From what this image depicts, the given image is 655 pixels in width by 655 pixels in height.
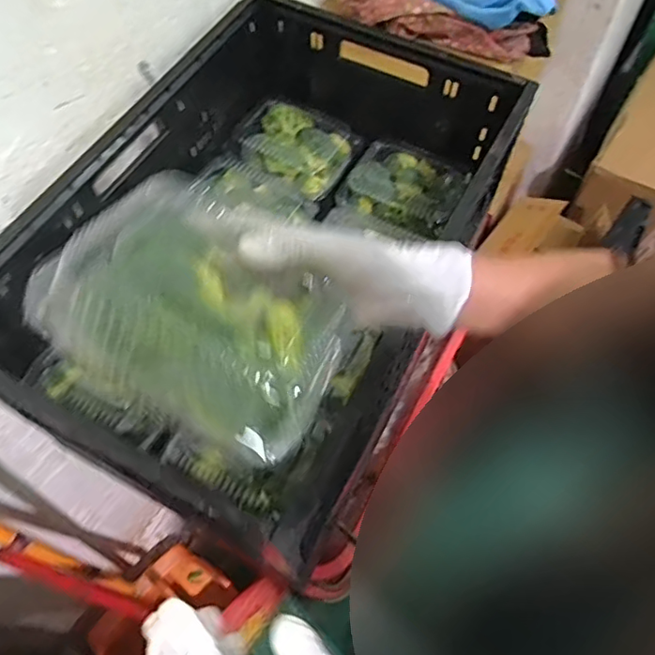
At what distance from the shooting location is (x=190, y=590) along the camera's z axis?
1.26 meters

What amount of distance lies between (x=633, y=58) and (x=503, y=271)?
156.8 cm

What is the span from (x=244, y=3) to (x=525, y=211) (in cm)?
69.7

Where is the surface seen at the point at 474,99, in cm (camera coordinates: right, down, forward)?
(18.6, -28.9, 71.3)

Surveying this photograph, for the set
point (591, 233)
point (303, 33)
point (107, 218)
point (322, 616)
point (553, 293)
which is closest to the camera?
point (107, 218)

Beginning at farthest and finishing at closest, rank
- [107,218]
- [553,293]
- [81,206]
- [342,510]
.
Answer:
1. [342,510]
2. [81,206]
3. [553,293]
4. [107,218]

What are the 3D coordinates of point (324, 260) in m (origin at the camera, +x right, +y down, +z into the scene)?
(-0.002, -0.043, 0.361)

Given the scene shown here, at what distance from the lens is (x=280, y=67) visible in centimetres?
80.6

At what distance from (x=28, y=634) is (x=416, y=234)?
94.8 centimetres

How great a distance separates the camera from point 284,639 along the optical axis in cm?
29.9

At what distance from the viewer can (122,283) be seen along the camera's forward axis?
0.30 metres

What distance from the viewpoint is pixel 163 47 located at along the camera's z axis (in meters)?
0.69

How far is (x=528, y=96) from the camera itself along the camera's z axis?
66.2 centimetres

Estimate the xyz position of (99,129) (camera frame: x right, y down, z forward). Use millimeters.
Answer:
(-268, -232, 664)

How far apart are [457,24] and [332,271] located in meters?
0.63

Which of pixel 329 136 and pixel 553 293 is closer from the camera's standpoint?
pixel 553 293

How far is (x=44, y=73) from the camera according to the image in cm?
57.5

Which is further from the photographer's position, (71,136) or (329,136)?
(329,136)

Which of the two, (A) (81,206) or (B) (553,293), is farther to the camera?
(A) (81,206)

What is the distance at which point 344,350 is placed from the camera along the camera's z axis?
16.97 inches

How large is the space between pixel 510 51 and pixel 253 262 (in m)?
0.69

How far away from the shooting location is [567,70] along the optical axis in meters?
1.16

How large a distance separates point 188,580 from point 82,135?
3.272 ft
